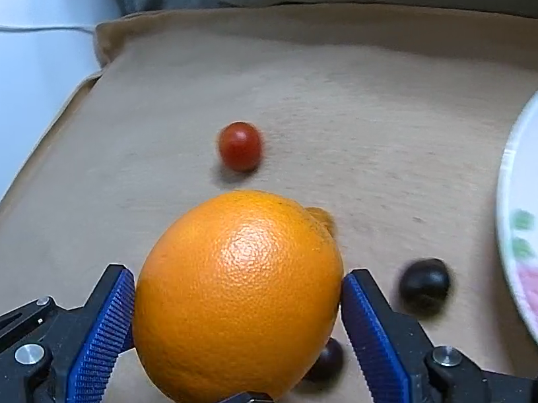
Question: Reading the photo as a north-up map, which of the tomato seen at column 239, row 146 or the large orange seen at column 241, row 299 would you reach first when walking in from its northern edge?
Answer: The tomato

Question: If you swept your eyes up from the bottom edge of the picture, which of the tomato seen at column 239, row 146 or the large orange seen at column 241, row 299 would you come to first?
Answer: The large orange

